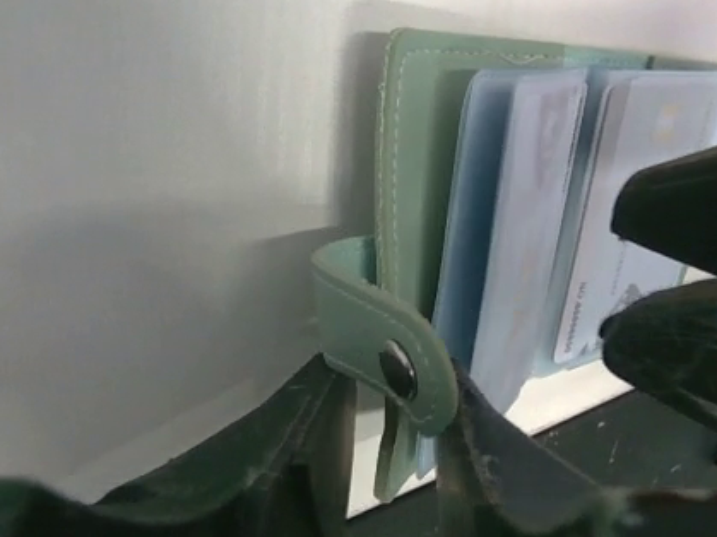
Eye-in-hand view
Input: Is the pale credit card @ (661,117)'s pixel x-coordinate less than half the image width?
[A] yes [B] no
Output: B
Input: To place a caption next to the pale credit card @ (661,117) outside the gap between the pale credit card @ (661,117) and the gripper, should it sit to the right or left of the pale credit card @ (661,117)?
[A] right [B] left
Output: A
